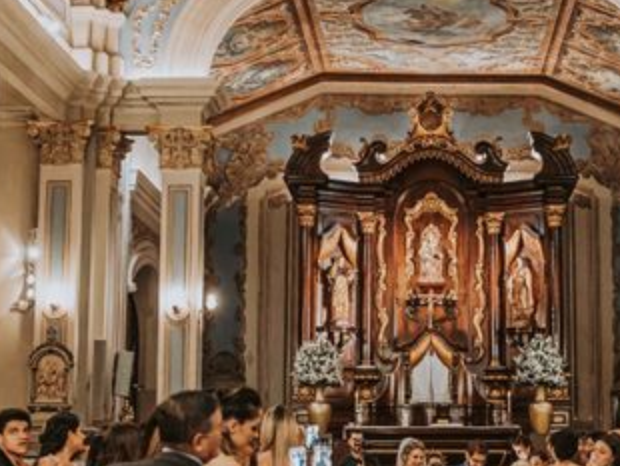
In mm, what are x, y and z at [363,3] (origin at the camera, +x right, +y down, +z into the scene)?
(718, -3094, 18658)

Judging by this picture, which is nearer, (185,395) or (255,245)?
(185,395)

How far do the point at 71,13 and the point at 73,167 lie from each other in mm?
1709

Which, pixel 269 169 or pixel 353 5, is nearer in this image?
pixel 353 5

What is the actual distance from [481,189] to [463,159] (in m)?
0.58

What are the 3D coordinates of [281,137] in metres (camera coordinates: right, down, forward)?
(-0.47, -1.59, 23.06)

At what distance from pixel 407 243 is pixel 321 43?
3.58 meters

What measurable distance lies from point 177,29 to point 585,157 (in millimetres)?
8943

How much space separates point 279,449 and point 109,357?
8566mm

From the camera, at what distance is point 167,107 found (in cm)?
1615

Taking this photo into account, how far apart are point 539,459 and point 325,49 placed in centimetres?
1063

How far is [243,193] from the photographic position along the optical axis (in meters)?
23.1

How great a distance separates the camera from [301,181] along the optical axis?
21639 mm

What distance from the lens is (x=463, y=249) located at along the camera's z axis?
2189 centimetres

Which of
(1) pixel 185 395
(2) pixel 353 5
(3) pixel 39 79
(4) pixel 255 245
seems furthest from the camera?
(4) pixel 255 245

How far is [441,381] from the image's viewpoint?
69.3ft

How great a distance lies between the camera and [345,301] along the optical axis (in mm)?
21726

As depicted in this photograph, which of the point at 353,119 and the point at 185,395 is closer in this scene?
the point at 185,395

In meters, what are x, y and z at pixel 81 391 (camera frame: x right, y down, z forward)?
(-2.45, 1.70, 15.03)

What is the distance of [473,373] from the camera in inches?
839

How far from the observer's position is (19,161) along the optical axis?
51.3 feet

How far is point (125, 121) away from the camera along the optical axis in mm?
16174

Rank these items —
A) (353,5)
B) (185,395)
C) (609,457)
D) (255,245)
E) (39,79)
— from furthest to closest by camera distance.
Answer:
(255,245) > (353,5) > (39,79) > (609,457) > (185,395)
